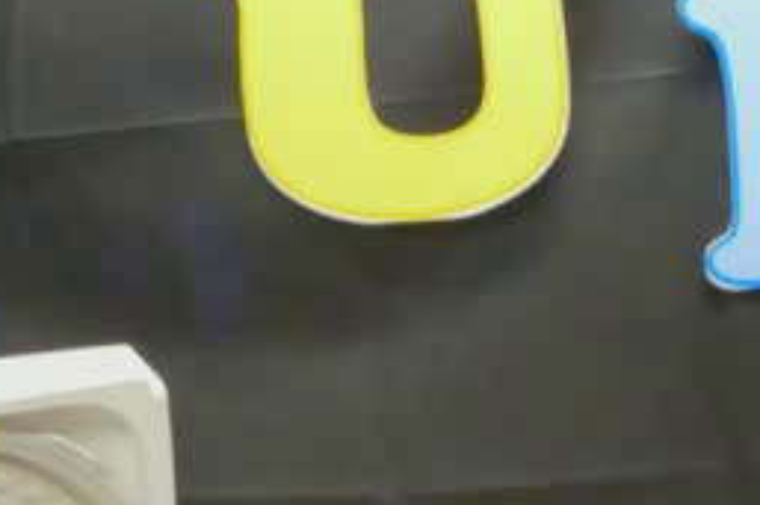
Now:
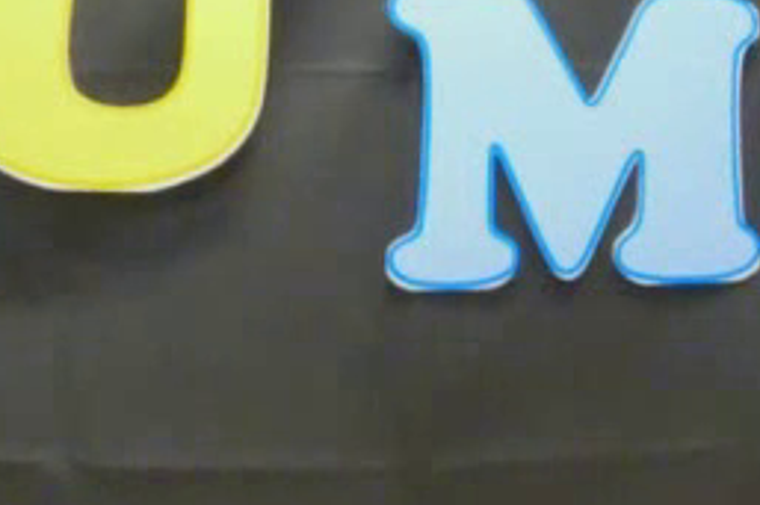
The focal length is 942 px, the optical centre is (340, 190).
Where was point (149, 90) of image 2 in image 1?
[453, 115]
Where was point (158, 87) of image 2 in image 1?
[462, 111]
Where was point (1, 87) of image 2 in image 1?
[302, 126]
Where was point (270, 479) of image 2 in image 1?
[609, 490]
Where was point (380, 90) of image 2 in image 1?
[679, 92]
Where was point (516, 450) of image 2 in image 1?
out of view
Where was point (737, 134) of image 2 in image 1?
out of view
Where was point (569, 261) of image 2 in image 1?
out of view
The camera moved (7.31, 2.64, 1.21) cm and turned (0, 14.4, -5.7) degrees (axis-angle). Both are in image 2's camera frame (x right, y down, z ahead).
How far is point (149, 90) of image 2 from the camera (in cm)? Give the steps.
Match in image 1: (453, 115)
Lens distortion: too large to triangulate
Depth ≈ 86.2 cm
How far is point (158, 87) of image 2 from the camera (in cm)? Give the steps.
Match in image 1: (462, 111)
Lens distortion: too large to triangulate
Depth ≈ 86.3 cm
